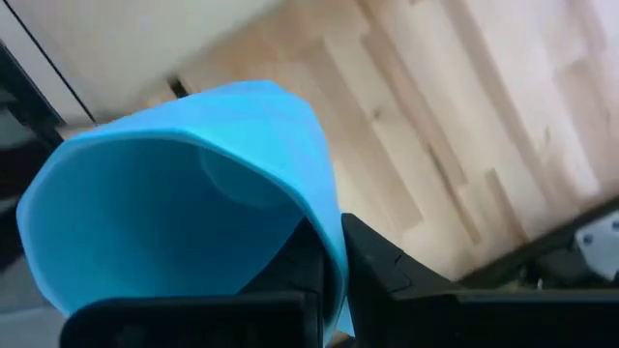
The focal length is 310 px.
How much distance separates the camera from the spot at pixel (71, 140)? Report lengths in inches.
Close to 2.7 inches.
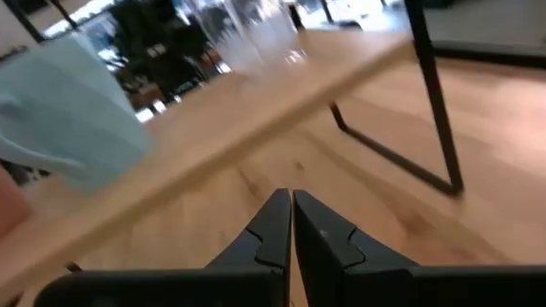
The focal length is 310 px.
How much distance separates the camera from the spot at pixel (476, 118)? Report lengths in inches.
Close to 13.1 inches.
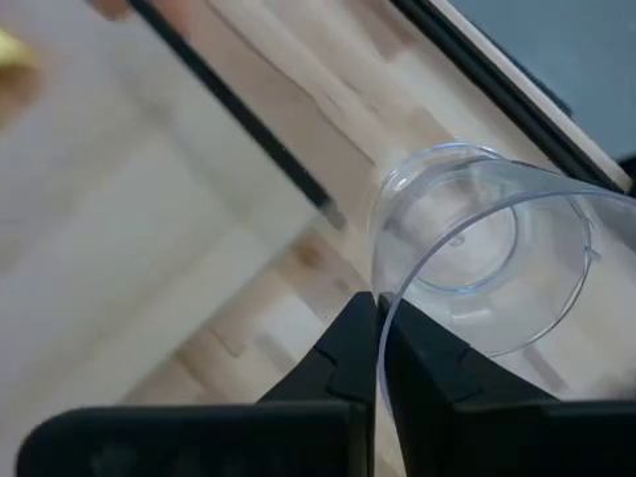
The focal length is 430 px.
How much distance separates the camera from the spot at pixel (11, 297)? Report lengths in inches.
Close to 12.0 inches.
